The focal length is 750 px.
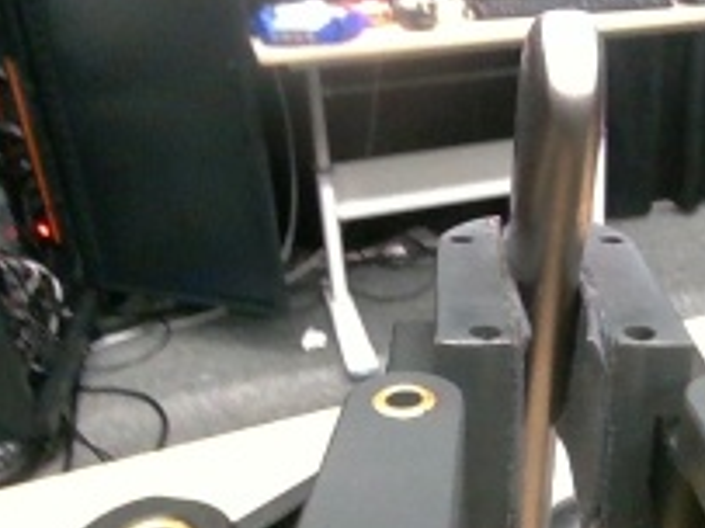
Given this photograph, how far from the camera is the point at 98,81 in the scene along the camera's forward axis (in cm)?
174.5

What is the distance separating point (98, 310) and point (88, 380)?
24.6 cm

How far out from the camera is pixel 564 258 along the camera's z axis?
0.087 meters

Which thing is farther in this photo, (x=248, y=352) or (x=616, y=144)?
(x=616, y=144)

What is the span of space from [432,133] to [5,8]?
40.82 inches

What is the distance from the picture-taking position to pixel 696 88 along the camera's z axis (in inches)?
85.72

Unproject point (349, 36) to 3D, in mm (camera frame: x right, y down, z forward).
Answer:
(-2, -422, 1396)

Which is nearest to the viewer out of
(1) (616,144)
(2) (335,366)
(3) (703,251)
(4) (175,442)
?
(4) (175,442)

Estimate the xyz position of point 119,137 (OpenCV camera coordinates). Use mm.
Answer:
(-519, -290, 1785)

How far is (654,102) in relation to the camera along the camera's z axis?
2.204 m

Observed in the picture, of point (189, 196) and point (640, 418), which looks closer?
point (640, 418)

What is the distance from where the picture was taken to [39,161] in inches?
72.67

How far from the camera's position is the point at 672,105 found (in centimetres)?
225.3

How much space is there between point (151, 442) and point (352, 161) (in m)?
0.790

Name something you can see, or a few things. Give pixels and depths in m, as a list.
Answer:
- metal cutlery handle [550, 258]: 0.087 m

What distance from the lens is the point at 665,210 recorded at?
2.371 m

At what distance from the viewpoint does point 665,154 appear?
2319 millimetres

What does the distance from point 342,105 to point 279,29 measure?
0.592 metres
